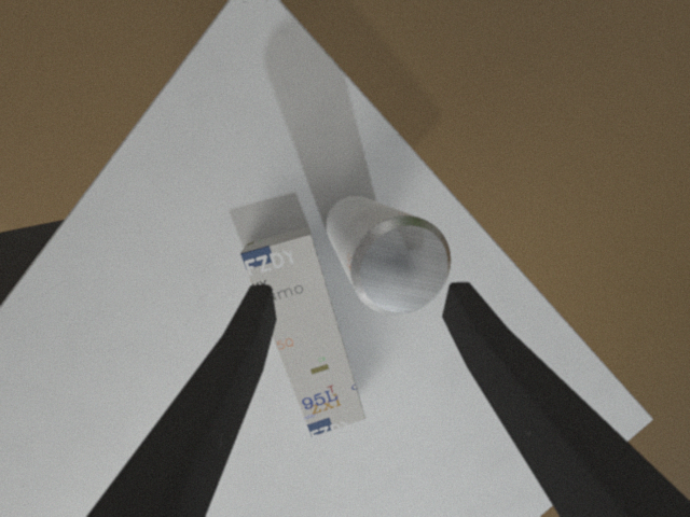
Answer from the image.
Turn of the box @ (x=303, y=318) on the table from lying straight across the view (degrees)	76
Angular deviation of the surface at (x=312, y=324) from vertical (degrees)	90
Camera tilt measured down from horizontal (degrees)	71
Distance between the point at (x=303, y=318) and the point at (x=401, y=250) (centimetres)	14.0
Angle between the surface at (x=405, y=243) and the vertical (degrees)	90
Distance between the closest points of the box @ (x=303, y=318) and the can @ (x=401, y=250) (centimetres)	1.4
